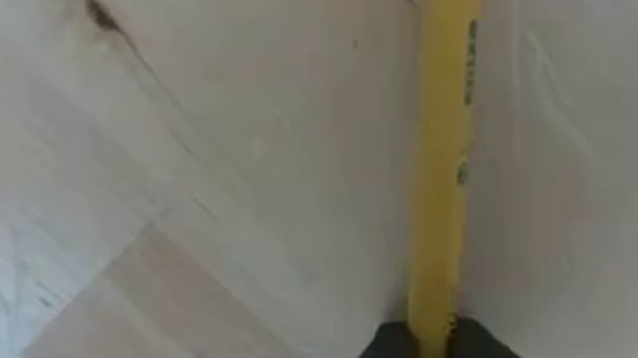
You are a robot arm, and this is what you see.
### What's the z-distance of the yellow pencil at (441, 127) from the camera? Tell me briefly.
3.3 inches, roughly.

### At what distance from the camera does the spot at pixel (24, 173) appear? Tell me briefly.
Looks like 3.6 inches.

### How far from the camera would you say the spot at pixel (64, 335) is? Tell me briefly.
Maybe 3.9 inches.

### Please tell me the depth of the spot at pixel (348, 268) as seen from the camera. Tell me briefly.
Close to 3.6 inches.

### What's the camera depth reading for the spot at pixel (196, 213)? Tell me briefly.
About 3.6 inches from the camera.

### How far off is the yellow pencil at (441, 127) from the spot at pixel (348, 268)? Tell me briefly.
About 0.9 inches, straight-line.

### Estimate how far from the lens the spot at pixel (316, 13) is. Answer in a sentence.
That's 3.2 inches.

